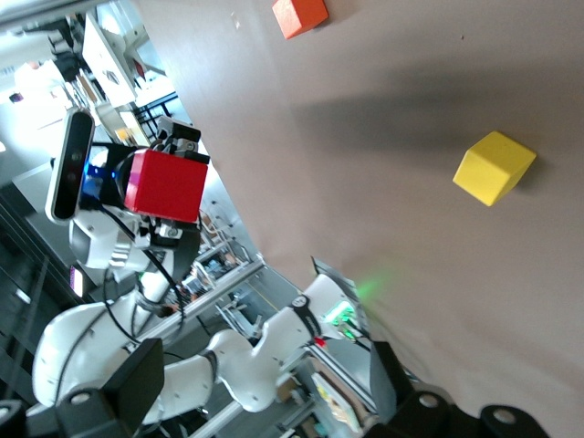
the red block at x=167, y=185 separation from fingertips ... 19 cm
gripper advance to level with the yellow cube at x=493, y=166 ... 19 cm
the yellow cube at x=493, y=166 left/right of gripper ... right
the yellow cube at x=493, y=166 up/down offset (gripper frame) ... up by 9 cm
